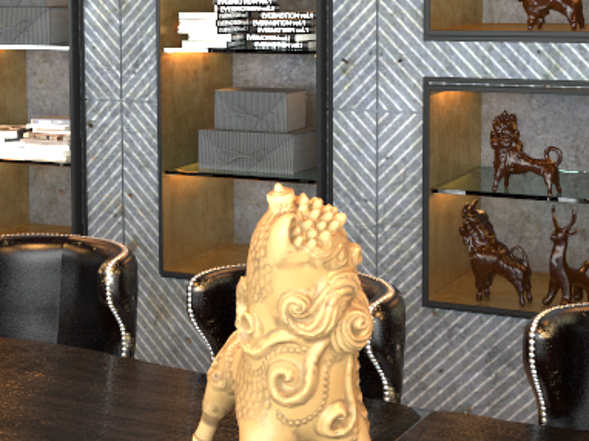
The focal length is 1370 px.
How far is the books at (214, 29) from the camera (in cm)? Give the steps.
Edge pixels: (177, 29), (246, 29)
Real size ≈ 27.7 cm
Size in pixels = 246 − 177 = 69 px
Depth = focal length × real size / size in pixels = 1370 × 27.7 / 69 = 550.0 cm
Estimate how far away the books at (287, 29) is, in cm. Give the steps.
Edge pixels: (254, 29), (313, 28)
Real size ≈ 23.4 cm
Size in pixels = √((313 − 254)² + (29 − 28)²) = 59 px
Depth = focal length × real size / size in pixels = 1370 × 23.4 / 59 = 543.4 cm
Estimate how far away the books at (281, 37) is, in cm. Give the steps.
Edge pixels: (248, 38), (315, 37)
Real size ≈ 26.5 cm
Size in pixels = √((315 − 248)² + (38 − 37)²) = 67 px
Depth = focal length × real size / size in pixels = 1370 × 26.5 / 67 = 541.9 cm
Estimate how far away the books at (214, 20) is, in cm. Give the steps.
Edge pixels: (179, 20), (249, 23)
Real size ≈ 28.1 cm
Size in pixels = √((249 − 179)² + (23 − 20)²) = 70 px
Depth = focal length × real size / size in pixels = 1370 × 28.1 / 70 = 550.0 cm
